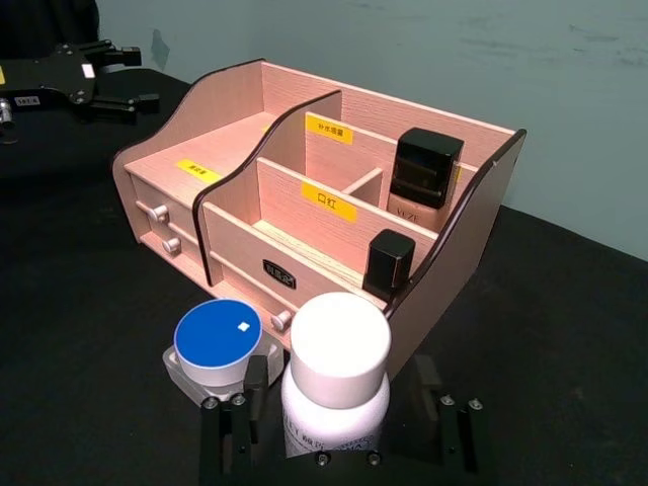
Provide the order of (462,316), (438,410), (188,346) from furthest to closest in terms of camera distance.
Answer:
(462,316) > (188,346) > (438,410)

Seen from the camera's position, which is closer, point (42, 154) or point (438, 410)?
point (438, 410)

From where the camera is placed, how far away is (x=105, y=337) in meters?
0.305

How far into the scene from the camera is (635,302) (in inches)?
13.40

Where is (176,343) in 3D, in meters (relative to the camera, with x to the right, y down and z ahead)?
(-0.087, 0.060, 0.239)

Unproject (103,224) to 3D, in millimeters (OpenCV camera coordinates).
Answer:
(-229, -20, 416)

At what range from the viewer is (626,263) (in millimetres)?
377

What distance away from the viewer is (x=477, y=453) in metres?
0.119

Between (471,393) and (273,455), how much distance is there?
140mm

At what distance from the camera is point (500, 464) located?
24.1 cm

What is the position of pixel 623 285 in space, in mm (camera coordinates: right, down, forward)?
(272, 38, 356)

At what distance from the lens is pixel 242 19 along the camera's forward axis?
0.607m

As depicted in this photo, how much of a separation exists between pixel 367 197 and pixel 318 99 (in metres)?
0.104

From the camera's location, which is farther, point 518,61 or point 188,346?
point 518,61

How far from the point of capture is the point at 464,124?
12.17 inches

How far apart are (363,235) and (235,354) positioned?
0.382 feet

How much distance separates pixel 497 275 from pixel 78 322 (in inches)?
14.19

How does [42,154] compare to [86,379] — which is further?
[42,154]

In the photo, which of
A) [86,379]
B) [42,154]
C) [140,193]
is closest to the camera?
[86,379]

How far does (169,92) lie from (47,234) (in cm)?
43.0

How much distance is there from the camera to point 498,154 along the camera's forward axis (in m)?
0.257

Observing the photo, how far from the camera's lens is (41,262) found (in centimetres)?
36.9

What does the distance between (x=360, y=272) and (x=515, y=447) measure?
15.0 cm
